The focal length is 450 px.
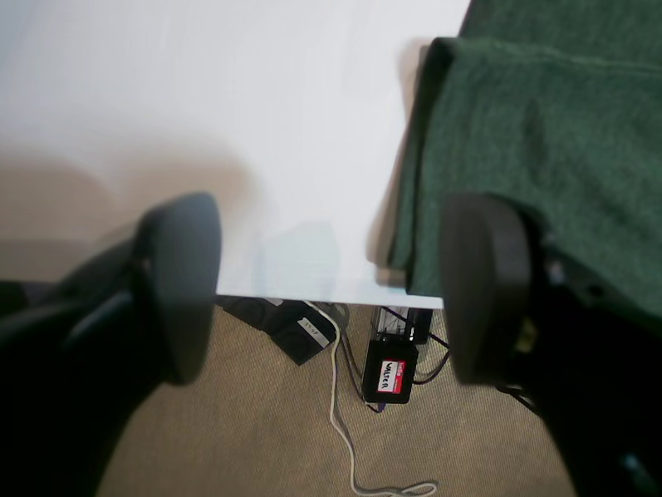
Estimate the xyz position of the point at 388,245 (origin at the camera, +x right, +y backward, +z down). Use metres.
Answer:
(0.022, -0.171, -0.001)

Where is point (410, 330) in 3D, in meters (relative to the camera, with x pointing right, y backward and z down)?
(0.166, -0.938, 0.170)

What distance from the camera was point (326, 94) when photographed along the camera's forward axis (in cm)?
15.8

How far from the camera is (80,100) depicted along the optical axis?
0.495 feet

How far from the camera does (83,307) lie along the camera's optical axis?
69 millimetres

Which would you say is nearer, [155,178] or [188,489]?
[155,178]

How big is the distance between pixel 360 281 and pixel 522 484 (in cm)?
128.7

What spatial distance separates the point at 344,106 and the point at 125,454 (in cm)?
113.6

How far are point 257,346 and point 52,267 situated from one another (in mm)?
875

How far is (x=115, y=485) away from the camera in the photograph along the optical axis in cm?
106.6

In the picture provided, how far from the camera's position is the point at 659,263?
182mm

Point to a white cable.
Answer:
[343, 433]

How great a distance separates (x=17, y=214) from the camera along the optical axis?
158 millimetres

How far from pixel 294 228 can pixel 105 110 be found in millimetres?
75

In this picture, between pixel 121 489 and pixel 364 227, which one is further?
pixel 121 489

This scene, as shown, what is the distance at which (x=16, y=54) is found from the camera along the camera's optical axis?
0.15 meters

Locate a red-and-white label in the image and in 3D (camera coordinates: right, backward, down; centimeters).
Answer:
[388,371], at (12.1, -94.9, 25.7)

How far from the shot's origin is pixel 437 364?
105.5cm
